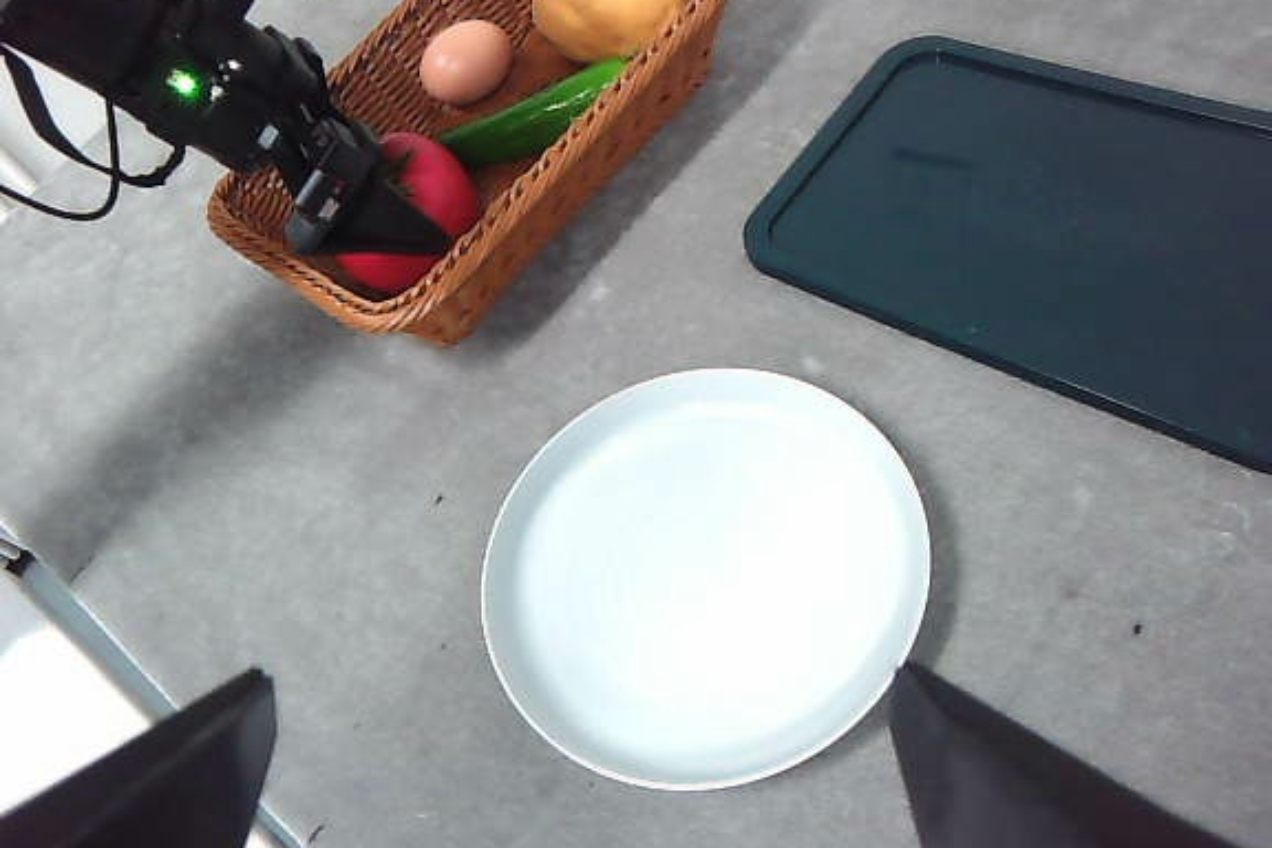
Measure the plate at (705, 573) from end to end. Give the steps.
True size ≈ 18.4 cm
Opposite edges: (482, 579), (928, 579)
Size in pixels = 928 − 482 = 446 px
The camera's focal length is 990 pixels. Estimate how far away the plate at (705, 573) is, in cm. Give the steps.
Distance from the camera = focal length × true size / size in pixels = 990 × 18.4 / 446 = 40.8 cm
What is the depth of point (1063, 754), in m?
0.097
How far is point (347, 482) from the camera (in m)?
0.513
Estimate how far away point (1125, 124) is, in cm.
45.7
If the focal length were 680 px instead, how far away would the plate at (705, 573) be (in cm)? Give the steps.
Distance from the camera = focal length × true size / size in pixels = 680 × 18.4 / 446 = 28.1 cm
